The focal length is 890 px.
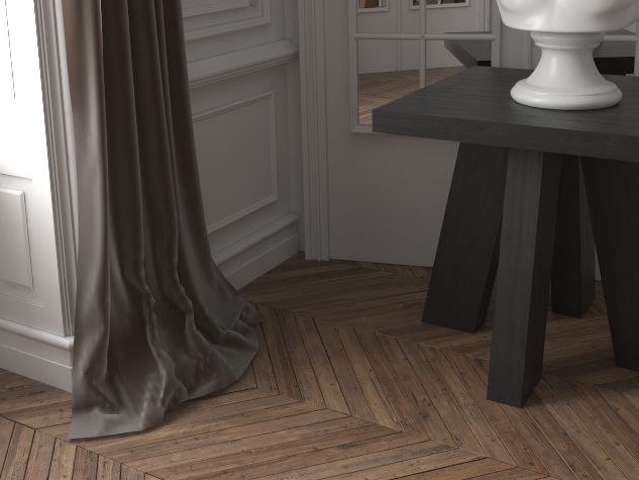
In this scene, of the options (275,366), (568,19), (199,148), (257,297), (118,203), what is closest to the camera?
(568,19)

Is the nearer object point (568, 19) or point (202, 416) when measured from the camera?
point (568, 19)

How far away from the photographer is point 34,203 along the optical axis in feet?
7.81

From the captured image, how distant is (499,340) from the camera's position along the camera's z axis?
2402mm

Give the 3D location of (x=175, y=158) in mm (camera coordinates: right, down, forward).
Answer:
(-402, -226, 2471)

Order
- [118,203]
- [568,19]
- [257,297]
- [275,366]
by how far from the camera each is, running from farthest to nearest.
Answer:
[257,297], [275,366], [118,203], [568,19]

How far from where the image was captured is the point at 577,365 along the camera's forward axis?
260cm

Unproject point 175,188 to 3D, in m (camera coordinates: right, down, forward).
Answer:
(-0.40, -0.14, 2.48)

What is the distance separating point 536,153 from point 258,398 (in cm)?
98

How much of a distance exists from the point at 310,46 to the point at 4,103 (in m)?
1.15

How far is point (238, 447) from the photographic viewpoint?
226cm

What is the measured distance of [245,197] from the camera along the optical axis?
10.2ft

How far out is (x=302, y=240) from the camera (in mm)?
3442

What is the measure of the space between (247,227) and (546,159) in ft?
4.01

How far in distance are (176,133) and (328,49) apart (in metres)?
0.79

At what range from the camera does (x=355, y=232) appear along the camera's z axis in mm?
3313

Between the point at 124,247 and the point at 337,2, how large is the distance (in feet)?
3.92

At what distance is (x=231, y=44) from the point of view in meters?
2.91

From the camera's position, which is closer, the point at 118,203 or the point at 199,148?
the point at 118,203

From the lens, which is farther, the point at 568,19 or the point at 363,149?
the point at 363,149

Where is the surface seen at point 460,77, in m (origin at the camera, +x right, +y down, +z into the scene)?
(0.44, -0.50, 2.75)

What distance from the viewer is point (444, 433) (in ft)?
7.55

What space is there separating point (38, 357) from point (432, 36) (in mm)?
1601
